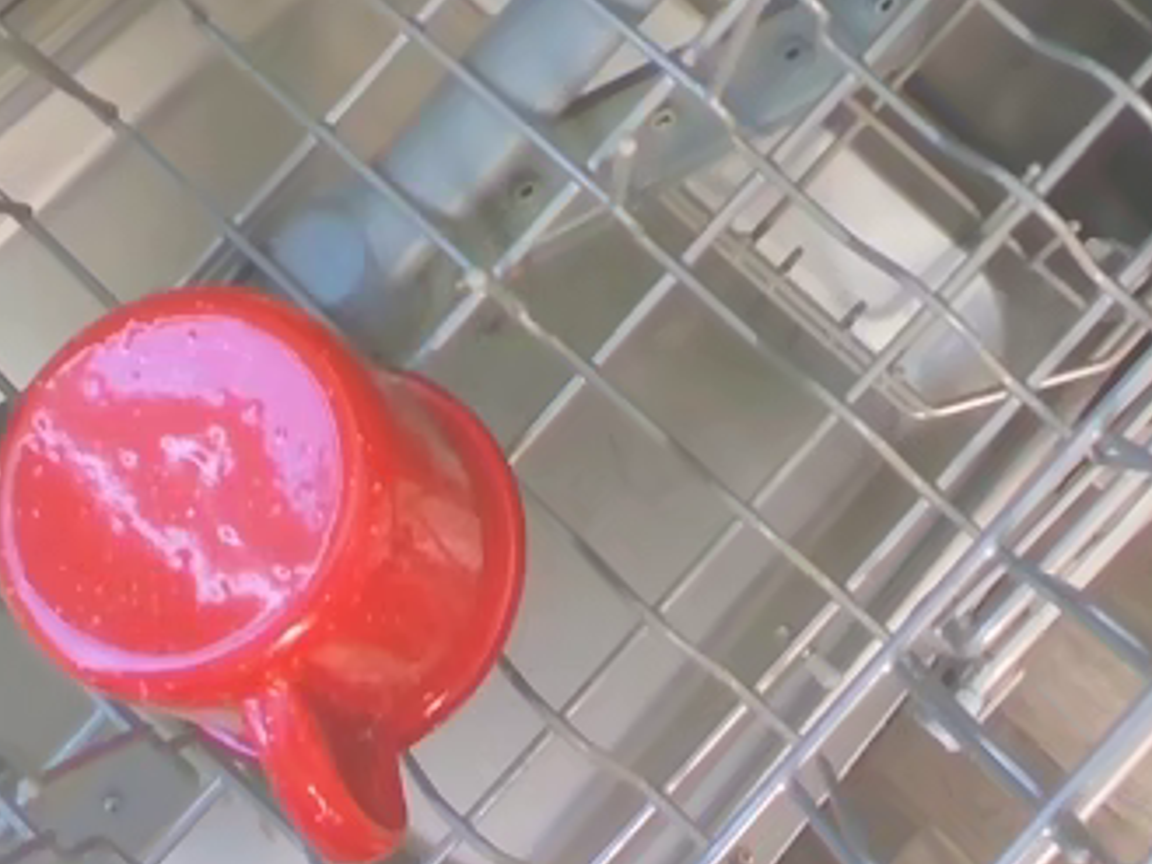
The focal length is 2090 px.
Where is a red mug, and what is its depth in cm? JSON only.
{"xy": [257, 529], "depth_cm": 38.4}
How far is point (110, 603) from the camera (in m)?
0.386
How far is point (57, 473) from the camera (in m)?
0.395
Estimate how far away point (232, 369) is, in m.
0.393
